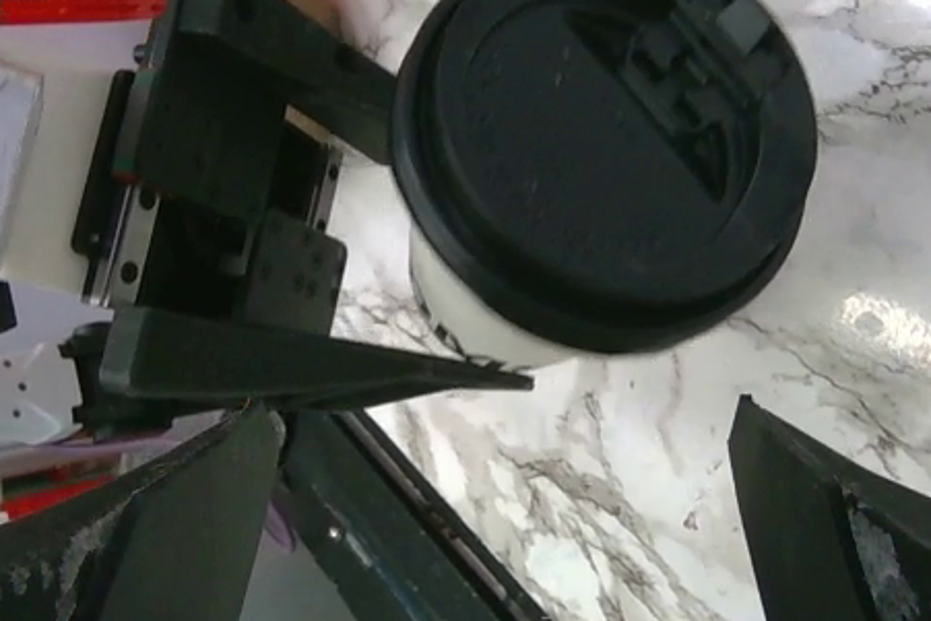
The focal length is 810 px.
- the black lid seen at x=603, y=124 forward offset from the fingertips along the gripper's pointing direction: 48 millimetres.
- required lateral move for the black lid seen at x=603, y=124: Right.
